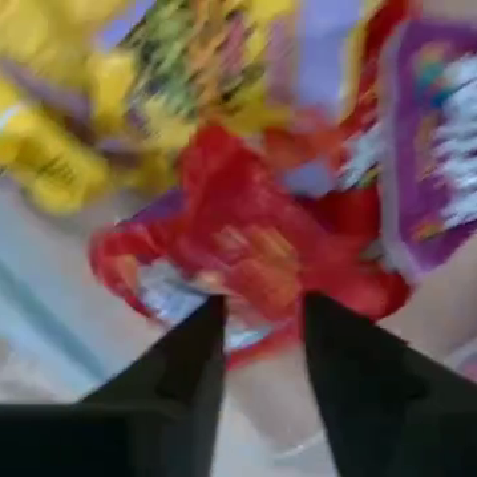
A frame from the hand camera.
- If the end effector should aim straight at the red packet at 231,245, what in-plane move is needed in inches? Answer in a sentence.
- In its own frame, the gripper should go toward the red packet at 231,245 by 0.4 inches left and 0.3 inches up.
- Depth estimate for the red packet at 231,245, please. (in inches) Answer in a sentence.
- From the lens, the red packet at 231,245 is about 5.1 inches away.
